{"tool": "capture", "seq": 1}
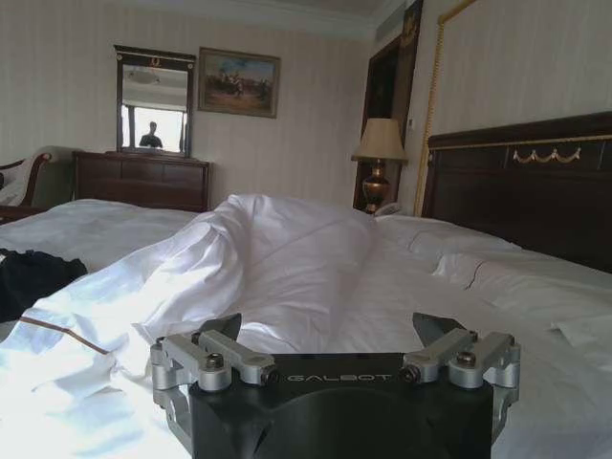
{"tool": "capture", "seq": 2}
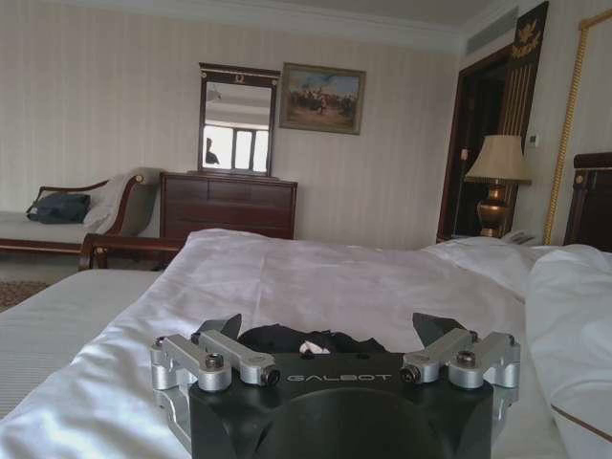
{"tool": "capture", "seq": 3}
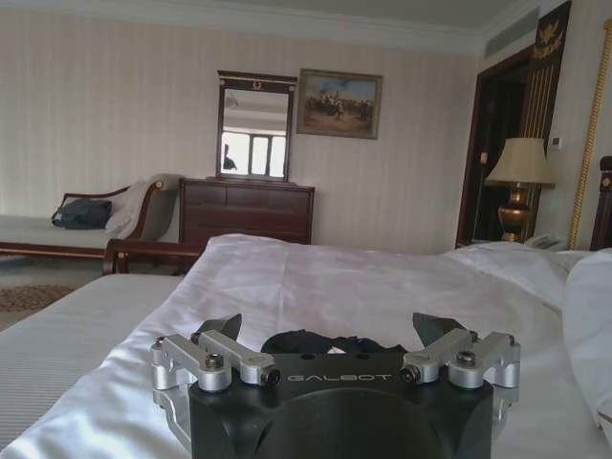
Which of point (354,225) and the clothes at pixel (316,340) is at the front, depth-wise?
clothes at pixel (316,340)
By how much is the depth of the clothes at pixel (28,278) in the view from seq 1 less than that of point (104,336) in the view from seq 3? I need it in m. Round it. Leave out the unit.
0.3
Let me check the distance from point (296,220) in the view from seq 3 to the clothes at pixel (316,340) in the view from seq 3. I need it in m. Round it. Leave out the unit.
2.7
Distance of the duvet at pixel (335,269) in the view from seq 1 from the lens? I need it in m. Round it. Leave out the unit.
0.9
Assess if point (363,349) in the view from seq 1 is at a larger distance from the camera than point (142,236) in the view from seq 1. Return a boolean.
False
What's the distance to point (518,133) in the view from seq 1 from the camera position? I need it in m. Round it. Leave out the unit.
1.7
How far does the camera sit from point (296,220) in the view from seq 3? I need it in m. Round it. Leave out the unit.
3.3
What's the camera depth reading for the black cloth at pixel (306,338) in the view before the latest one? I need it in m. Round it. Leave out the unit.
0.6
